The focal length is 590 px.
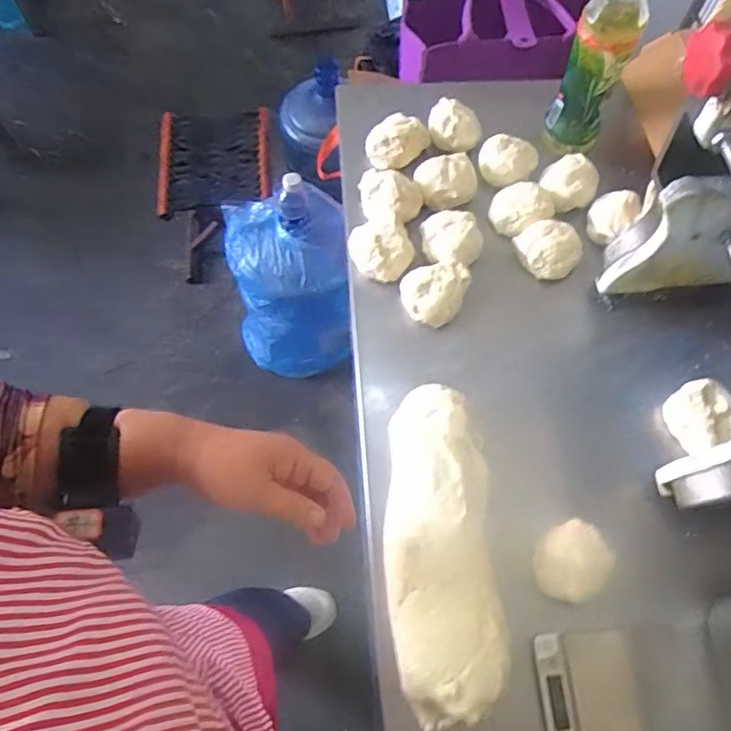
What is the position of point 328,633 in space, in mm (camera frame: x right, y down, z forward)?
(-75, 553, 1222)

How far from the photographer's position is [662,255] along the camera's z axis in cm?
57.7

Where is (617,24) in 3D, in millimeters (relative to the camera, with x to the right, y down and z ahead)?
(272, -368, 628)

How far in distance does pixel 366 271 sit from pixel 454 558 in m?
0.321

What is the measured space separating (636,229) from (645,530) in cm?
30.3

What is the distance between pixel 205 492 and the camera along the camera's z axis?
0.416 m

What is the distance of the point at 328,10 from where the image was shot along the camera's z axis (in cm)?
209.7

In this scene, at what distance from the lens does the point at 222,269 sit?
1594 mm

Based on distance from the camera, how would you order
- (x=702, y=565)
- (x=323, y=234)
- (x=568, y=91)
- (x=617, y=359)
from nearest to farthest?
(x=702, y=565) < (x=617, y=359) < (x=568, y=91) < (x=323, y=234)

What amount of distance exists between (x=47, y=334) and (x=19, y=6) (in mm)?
1070

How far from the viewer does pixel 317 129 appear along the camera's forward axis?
1.400m

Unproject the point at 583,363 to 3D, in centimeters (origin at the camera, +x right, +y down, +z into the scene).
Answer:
(23.7, -0.3, 63.0)

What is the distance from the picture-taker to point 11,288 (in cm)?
166.2

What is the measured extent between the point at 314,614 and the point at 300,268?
70.5 cm

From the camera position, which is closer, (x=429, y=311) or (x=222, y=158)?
(x=429, y=311)

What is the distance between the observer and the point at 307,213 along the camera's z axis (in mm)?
1151

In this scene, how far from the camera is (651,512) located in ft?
1.852

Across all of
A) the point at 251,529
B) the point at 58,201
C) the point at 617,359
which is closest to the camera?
the point at 617,359

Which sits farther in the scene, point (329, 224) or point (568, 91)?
point (329, 224)

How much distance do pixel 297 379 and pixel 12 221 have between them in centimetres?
92.4

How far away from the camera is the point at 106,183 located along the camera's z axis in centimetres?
177.4

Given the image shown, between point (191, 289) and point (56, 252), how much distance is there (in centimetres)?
39.3

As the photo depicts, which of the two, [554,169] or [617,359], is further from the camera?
[554,169]
